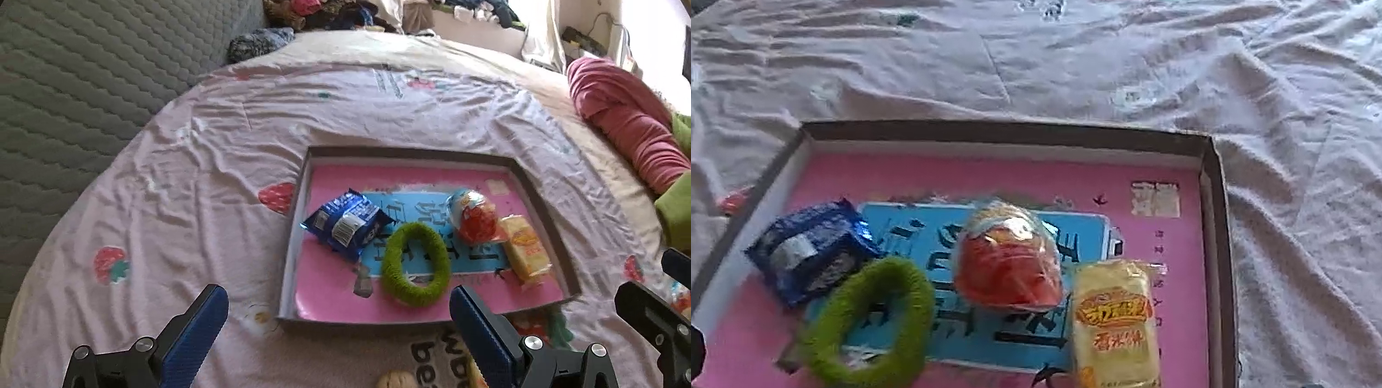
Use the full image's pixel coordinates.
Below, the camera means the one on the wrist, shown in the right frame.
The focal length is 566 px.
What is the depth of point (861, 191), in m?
0.38
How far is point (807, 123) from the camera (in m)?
0.39
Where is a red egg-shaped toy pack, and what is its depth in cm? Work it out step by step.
Location: (1012, 264)
Opposite edges: (955, 252), (1060, 260)
Apparent span = √((1060 - 955)² + (260 - 252)²) = 105 px
Actual span ≈ 5.2 cm
Distance from the camera = focal length × actual span / apparent span = 566 × 5.2 / 105 = 28.0 cm
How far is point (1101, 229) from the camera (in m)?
0.35
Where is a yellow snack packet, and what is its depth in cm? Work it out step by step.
Location: (1116, 345)
Opposite edges: (1071, 345), (1157, 340)
Apparent span = √((1157 - 1071)² + (345 - 340)²) = 86 px
Actual span ≈ 4.0 cm
Distance from the camera = focal length × actual span / apparent span = 566 × 4.0 / 86 = 26.3 cm
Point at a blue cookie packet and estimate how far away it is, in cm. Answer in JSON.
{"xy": [813, 250], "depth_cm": 30.5}
